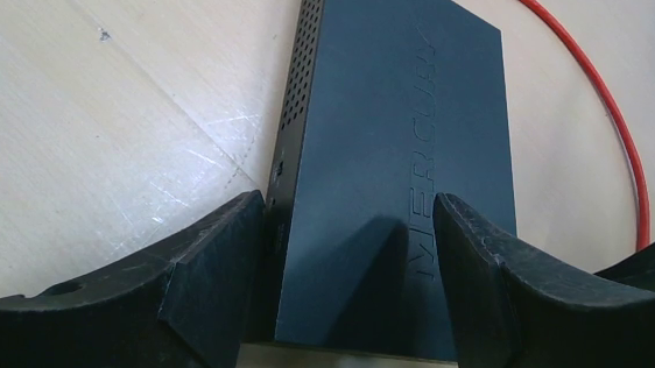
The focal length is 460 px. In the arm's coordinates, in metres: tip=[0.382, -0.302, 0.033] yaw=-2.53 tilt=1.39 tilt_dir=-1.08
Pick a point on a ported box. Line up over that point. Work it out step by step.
Ported box: at (394, 118)
Going straight down, the gripper lands at: (347, 200)
Gap right in the picture: about 0.015 m
Gap up in the picture: about 0.031 m
Picture right, in the arm's axes = (cos(yaw), sin(yaw)) = (cos(-2.53), sin(-2.53)) = (-0.819, -0.574)
Picture up, in the arm's axes = (-sin(yaw), cos(yaw)) = (0.574, -0.819)
Move = gap right * picture right + gap up * picture up = 0.015 * (-0.819, -0.574) + 0.031 * (0.574, -0.819) = (0.006, -0.034) m
Target = tip + move = (0.382, -0.302) + (0.006, -0.034) = (0.388, -0.336) m
Distance to move = sqrt(0.006^2 + (-0.034)^2) = 0.035 m
Lined up before moving (within 0.02 m)? 0.035 >= 0.02, so no
